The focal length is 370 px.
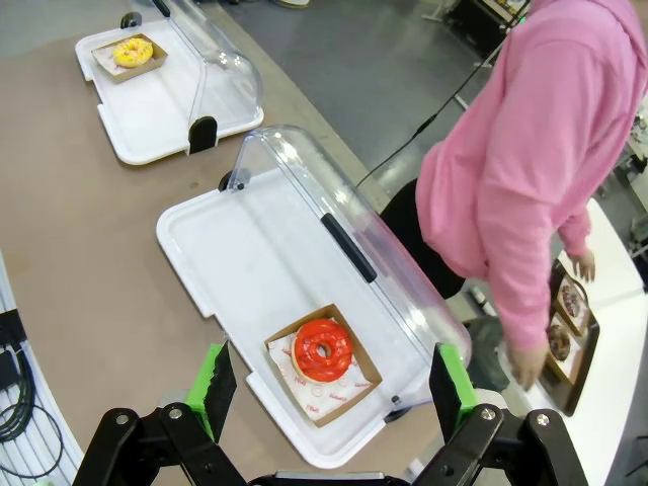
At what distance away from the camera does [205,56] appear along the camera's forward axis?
1.615 feet

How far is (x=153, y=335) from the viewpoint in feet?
1.53

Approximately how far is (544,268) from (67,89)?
3.111ft

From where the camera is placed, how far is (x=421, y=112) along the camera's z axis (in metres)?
2.73

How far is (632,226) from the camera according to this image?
4.05m

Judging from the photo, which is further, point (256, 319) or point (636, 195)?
point (636, 195)

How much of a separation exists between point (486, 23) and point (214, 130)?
4402 mm

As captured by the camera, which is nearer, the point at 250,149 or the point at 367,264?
the point at 367,264

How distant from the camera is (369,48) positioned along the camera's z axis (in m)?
2.94

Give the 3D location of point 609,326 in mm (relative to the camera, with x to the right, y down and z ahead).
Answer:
(952, 254, 945)

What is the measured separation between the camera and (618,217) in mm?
3871

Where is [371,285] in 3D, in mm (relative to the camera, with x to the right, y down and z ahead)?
(52, 38, 406)

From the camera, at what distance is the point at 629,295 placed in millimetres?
1115

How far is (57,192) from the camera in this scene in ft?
1.62

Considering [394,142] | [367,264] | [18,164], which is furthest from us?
[394,142]

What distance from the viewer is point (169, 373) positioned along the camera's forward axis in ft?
1.49

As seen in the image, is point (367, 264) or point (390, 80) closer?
point (367, 264)

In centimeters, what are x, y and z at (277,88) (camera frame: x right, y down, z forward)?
(-29.9, -104.1, 218.6)

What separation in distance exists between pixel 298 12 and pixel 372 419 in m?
3.39

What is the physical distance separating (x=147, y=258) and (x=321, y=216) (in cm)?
28.4

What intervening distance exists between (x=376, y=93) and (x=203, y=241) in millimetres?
2445

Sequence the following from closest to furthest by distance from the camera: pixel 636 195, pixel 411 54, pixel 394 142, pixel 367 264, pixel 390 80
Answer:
pixel 367 264 → pixel 394 142 → pixel 390 80 → pixel 411 54 → pixel 636 195

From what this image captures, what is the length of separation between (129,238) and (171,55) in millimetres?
493
